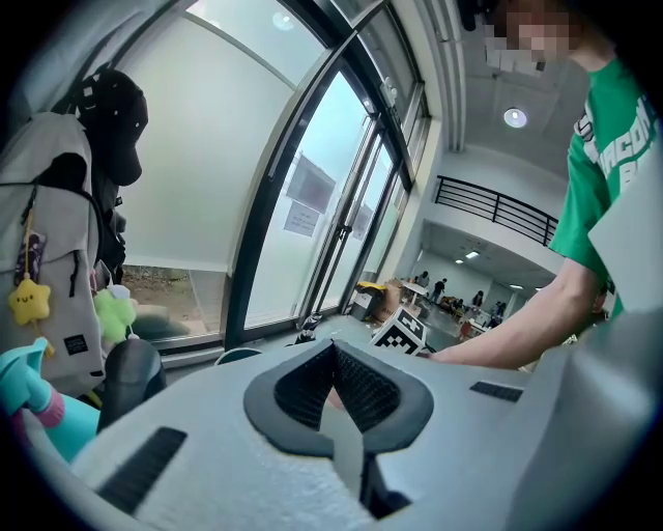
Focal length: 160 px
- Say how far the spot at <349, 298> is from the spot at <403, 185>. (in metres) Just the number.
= 2.22
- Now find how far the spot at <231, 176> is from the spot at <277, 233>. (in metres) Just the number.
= 0.46
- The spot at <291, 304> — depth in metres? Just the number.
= 1.47
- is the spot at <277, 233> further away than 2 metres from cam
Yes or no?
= no
